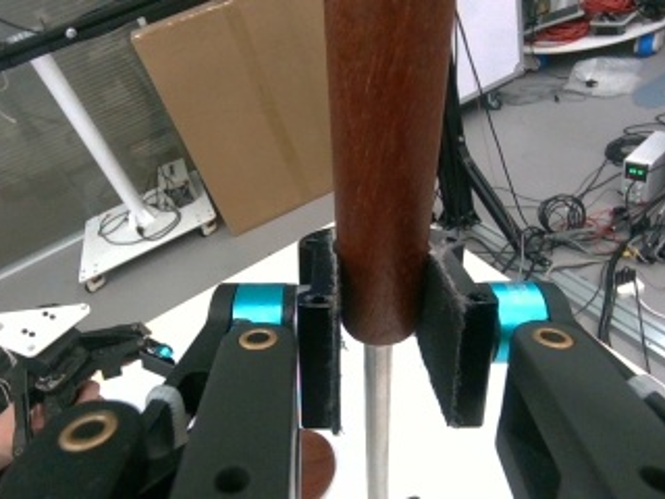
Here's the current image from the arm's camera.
- If you stretched a string from the ladle at pixel [385, 169] straight to the surface at [190, 192], how long would it be? (Unit: metres) No need to be exact. Just the number.
= 2.3
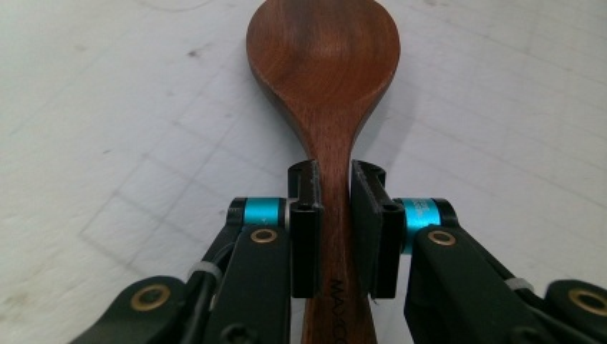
- If you stretched a string from the surface at [540, 139] straight to the spoon at pixel [325, 79], how long would it be? (Unit: metres) No need to be exact. Just the number.
= 0.1
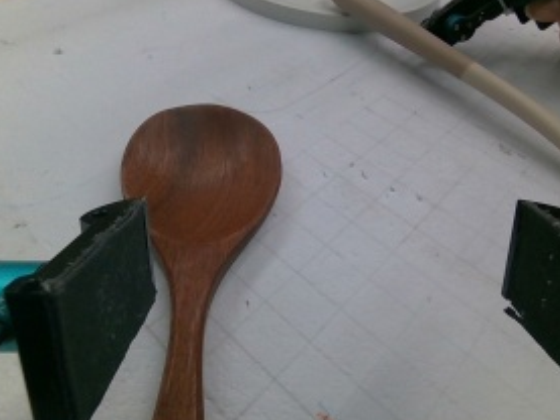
- If you stretched a string from the brown wooden spoon at pixel [199, 221] straight to the surface at [415, 386], how long would it be? (Unit: metres) No need to be exact. Just the number.
= 0.1
